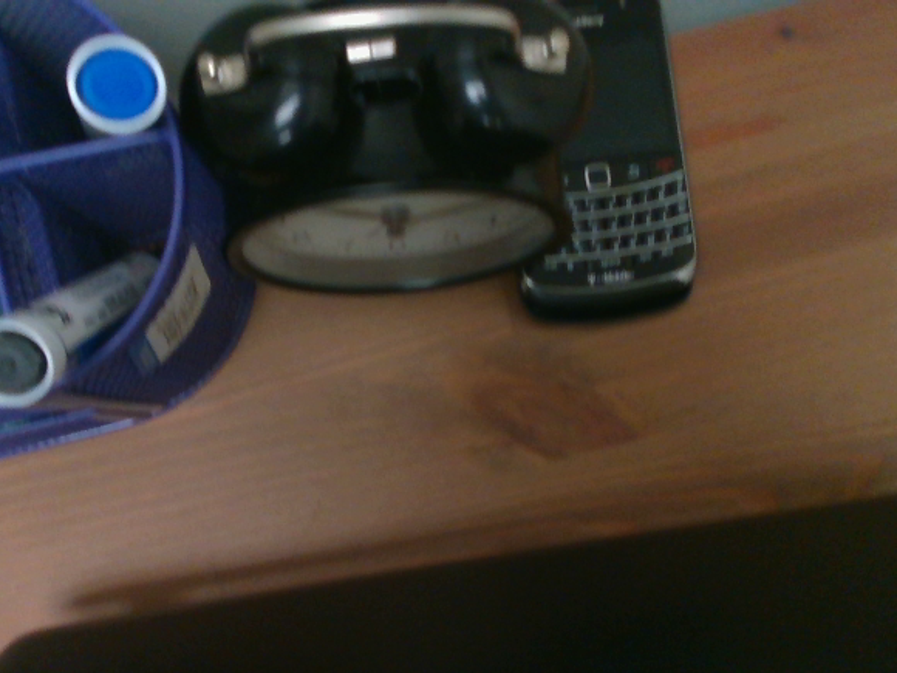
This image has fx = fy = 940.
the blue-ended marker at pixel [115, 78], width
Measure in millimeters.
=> 17 mm.
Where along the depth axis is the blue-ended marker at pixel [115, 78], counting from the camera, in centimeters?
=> 17.5 cm.
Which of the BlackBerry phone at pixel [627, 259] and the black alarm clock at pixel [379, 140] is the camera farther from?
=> The BlackBerry phone.
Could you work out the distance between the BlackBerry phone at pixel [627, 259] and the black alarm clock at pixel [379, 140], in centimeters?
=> 11.5 cm.
